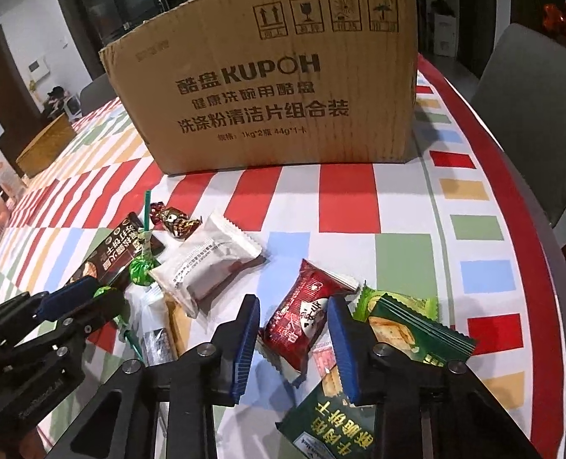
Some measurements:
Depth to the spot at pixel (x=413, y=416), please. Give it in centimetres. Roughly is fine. ~5 cm
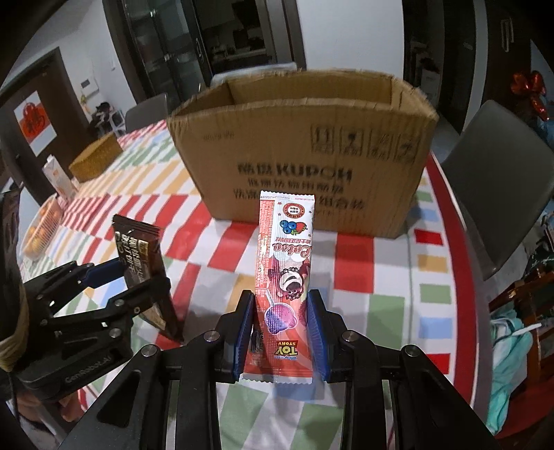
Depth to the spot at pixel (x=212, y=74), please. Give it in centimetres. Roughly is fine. ~121 cm
